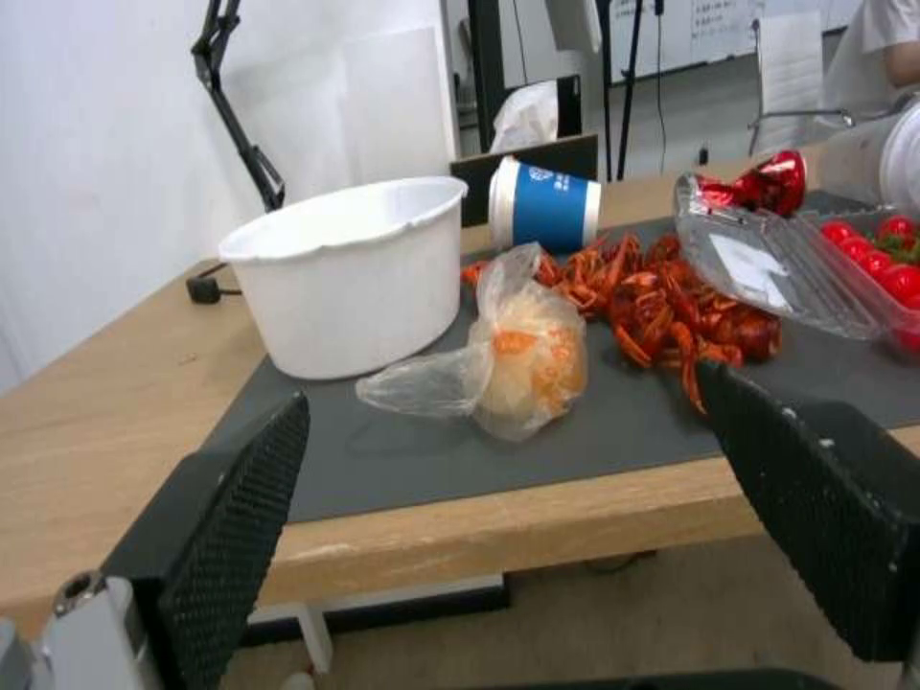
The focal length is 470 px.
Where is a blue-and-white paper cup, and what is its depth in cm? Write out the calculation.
Pixel: (538, 204)
Edge pixels: (489, 201), (598, 209)
Span in pixels = sqrt((598 - 489)^2 + (209 - 201)^2) = 109 px
Physical span ≈ 12.1 cm
Depth = focal length * physical span / span in pixels = 470 * 12.1 / 109 = 52.2 cm
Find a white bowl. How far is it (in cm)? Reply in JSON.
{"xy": [350, 271], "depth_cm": 35.2}
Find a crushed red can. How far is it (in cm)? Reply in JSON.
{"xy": [771, 185], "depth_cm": 51.3}
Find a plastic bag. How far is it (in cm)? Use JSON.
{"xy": [518, 372], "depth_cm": 27.7}
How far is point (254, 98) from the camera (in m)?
0.799
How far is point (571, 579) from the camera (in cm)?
118.2
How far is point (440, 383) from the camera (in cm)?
28.5
